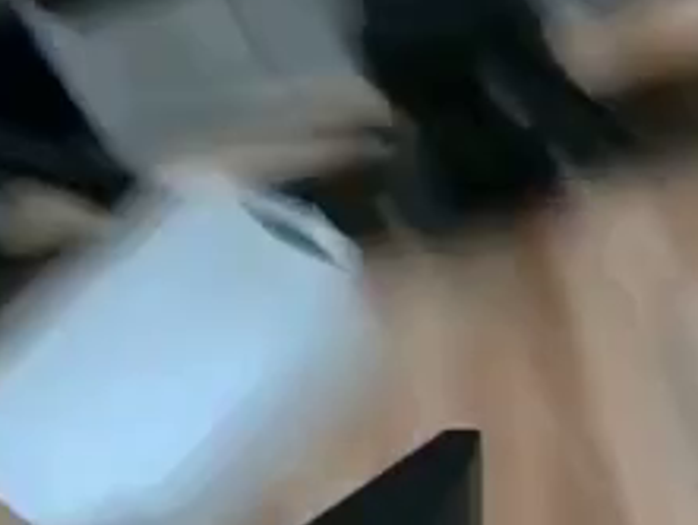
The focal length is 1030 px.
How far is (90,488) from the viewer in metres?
0.500

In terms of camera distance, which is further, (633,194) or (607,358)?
(633,194)

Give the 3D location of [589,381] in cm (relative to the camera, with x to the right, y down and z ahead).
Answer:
(12.3, 6.1, 51.4)

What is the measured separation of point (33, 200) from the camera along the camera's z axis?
73.9cm

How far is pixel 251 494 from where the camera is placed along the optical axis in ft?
1.806

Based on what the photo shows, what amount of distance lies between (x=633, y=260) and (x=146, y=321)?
264 mm

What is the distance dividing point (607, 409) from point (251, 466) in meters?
0.188

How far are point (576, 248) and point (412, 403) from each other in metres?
0.130

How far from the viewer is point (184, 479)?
0.508 meters

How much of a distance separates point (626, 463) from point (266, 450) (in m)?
0.189

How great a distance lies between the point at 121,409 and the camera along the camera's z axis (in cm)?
53.5

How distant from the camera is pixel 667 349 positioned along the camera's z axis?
50.8 cm

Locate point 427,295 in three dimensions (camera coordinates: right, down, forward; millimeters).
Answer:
(47, 20, 597)

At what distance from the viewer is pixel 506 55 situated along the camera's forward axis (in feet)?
1.853

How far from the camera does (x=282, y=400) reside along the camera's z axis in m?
0.546

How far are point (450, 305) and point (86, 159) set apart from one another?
221 millimetres

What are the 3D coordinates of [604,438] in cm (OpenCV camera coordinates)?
(12.5, 8.6, 48.7)

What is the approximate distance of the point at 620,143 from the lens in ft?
2.049

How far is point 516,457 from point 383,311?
0.137 metres
